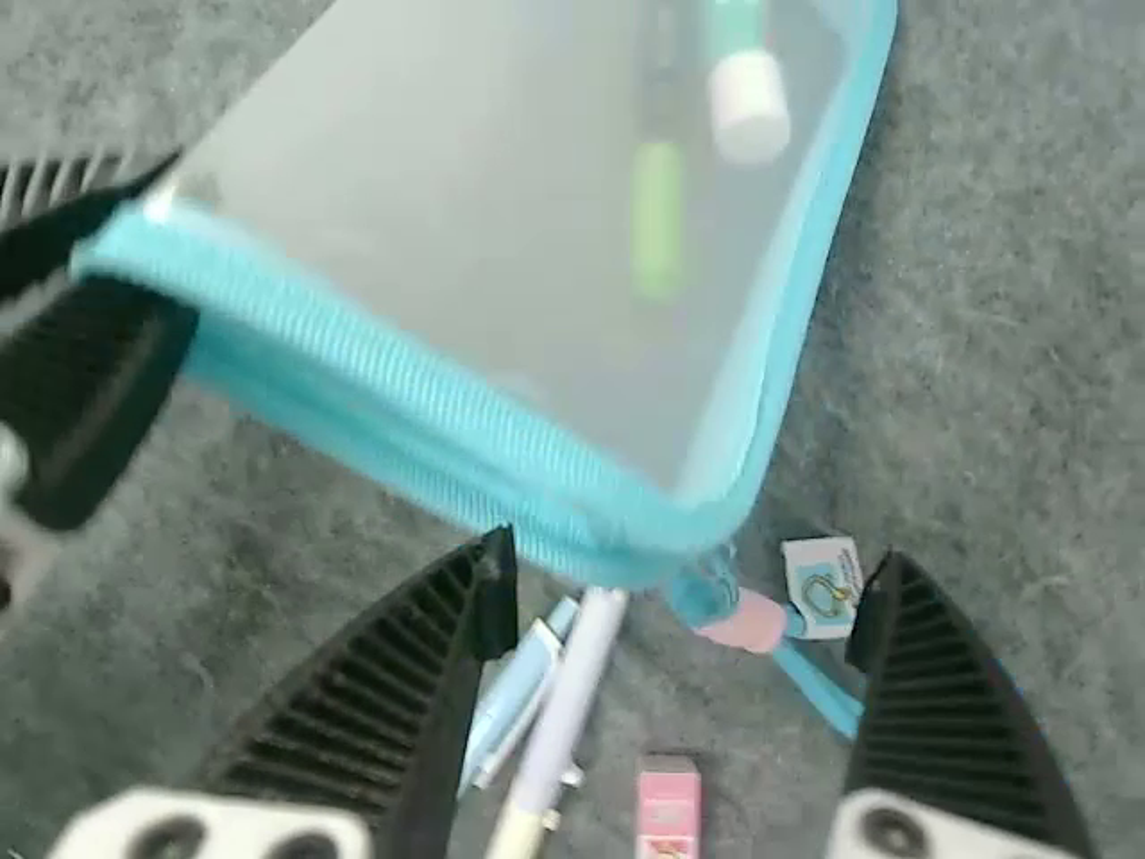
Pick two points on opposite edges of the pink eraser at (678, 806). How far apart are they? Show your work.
True size ≈ 1.8 cm
Opposite edges: (637, 806), (702, 806)
Size in pixels = 702 - 637 = 65 px
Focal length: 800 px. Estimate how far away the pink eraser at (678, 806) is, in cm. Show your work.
Distance from the camera = focal length * true size / size in pixels = 800 * 1.8 / 65 = 22.2 cm
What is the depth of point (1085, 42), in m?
0.262
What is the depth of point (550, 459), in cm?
14.5
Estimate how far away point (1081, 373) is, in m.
0.254
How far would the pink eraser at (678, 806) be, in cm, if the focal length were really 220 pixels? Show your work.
Distance from the camera = focal length * true size / size in pixels = 220 * 1.8 / 65 = 6.1 cm
